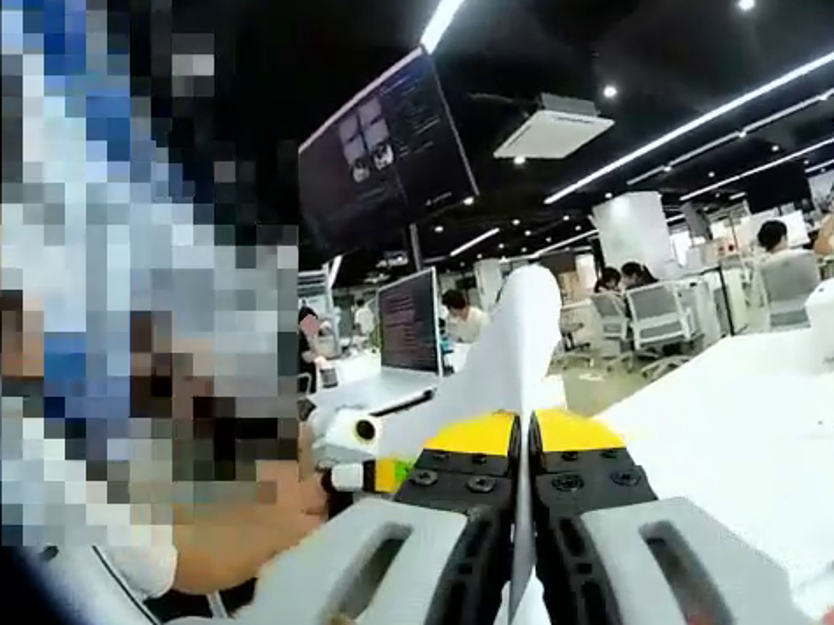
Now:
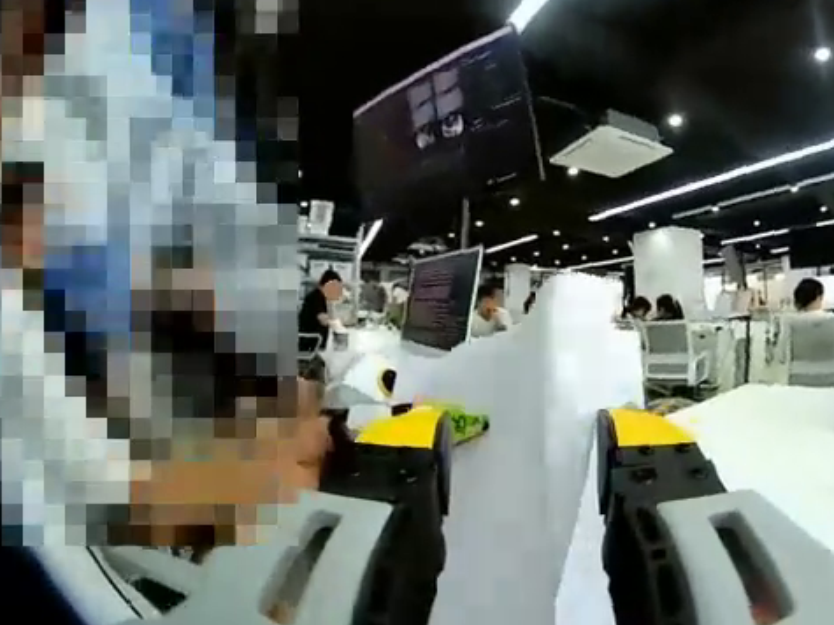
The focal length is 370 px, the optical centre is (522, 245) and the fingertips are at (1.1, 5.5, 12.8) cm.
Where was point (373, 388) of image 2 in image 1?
[350, 440]
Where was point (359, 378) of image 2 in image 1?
[335, 433]
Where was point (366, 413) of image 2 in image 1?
[342, 472]
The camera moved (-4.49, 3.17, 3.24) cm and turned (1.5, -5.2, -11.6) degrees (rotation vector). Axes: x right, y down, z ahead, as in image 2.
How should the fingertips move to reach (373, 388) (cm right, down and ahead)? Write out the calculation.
Same point in image 1: (350, 440)
Lens distortion: too large to triangulate
Depth ≈ 27.3 cm
Right of the camera ≈ -12.4 cm
Down from the camera ≈ 11.9 cm
From the fingertips = (right, down, depth) - fingertips = (-12.4, 11.9, 27.3) - (1.1, 5.5, 12.8) = (-13.5, 6.4, 14.5) cm
Between the fingers? no
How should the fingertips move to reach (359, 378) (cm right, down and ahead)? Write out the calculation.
Same point in image 1: (335, 433)
Lens distortion: too large to triangulate
Depth ≈ 27.0 cm
Right of the camera ≈ -13.5 cm
Down from the camera ≈ 11.0 cm
From the fingertips = (right, down, depth) - fingertips = (-13.5, 11.0, 27.0) - (1.1, 5.5, 12.8) = (-14.6, 5.5, 14.2) cm
Between the fingers? no
